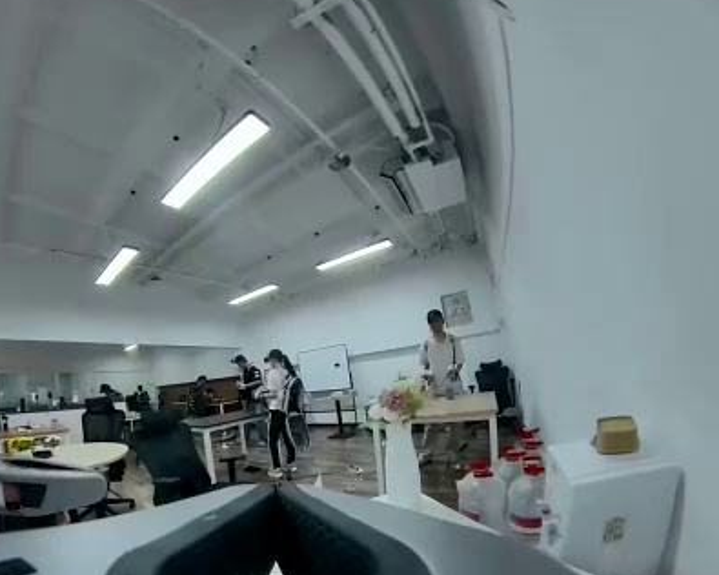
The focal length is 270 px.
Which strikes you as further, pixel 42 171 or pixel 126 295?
pixel 126 295

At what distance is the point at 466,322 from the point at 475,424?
1.86 meters

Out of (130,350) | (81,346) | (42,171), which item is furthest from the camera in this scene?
(130,350)

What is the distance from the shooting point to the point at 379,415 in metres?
0.67

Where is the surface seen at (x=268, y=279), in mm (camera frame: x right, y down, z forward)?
(-2068, -234, 6148)

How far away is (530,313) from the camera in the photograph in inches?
98.90

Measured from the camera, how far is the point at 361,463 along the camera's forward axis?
10.269ft

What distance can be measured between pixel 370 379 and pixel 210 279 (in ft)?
13.39

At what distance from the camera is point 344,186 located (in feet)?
12.90

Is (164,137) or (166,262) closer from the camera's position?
(164,137)

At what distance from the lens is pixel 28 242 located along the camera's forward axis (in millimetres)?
2527

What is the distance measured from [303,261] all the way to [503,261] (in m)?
3.74

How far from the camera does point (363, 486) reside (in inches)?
94.44

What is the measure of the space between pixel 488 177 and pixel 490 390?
343.6 centimetres

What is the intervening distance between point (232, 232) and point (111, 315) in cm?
301.0

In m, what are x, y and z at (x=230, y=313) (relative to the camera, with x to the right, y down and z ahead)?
(-3.190, 0.590, 6.311)

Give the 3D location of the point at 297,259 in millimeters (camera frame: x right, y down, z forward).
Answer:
(-1248, -606, 5642)

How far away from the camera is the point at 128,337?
407.1cm

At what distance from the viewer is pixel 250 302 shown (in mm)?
6684

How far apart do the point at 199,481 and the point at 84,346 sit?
14.985ft

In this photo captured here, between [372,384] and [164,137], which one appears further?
[372,384]

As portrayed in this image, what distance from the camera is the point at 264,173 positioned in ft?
10.77

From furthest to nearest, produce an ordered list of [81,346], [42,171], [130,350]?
[130,350], [81,346], [42,171]
